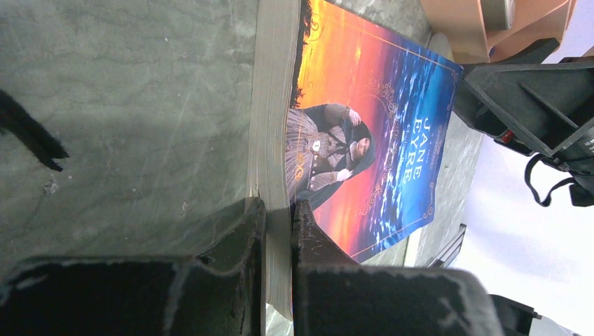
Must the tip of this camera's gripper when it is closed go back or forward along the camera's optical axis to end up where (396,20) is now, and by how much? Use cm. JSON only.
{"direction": "forward", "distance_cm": 4.9}

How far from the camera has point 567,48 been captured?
1.808 ft

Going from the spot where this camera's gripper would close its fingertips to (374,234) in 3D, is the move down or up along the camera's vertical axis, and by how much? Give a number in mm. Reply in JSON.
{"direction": "down", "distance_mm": 23}

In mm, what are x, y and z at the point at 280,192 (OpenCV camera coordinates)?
(-6, 9, 124)

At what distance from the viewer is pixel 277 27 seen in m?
0.11

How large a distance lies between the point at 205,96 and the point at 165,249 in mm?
61

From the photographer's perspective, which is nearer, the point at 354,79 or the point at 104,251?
the point at 104,251

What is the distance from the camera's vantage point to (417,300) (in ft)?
0.10

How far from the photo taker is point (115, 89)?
0.09m

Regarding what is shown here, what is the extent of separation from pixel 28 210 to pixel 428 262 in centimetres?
53.5

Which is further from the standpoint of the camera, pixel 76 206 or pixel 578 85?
pixel 578 85

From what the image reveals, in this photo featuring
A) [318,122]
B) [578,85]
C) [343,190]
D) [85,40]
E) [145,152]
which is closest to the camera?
[85,40]

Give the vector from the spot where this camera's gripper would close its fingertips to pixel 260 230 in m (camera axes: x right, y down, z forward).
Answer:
(-0.006, 0.003, -0.045)

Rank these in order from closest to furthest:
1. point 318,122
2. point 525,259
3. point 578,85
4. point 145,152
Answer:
point 145,152 → point 318,122 → point 578,85 → point 525,259

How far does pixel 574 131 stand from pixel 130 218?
0.891 ft

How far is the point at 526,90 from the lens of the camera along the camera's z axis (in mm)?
209

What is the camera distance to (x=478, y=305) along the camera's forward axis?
0.107 ft

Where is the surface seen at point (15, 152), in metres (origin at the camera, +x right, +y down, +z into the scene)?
(-0.071, -0.004, 0.076)

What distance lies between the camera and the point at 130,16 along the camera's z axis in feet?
0.28

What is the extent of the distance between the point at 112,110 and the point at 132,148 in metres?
0.01

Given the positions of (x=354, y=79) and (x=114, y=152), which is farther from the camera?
(x=354, y=79)

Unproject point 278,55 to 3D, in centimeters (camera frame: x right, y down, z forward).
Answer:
(-0.7, -4.3, 11.4)

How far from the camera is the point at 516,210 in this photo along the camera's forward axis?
63.5 centimetres

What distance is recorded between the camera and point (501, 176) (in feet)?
2.12

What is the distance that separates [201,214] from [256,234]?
0.122 ft

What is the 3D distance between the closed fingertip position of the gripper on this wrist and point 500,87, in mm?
181

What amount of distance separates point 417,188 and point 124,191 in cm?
19.4
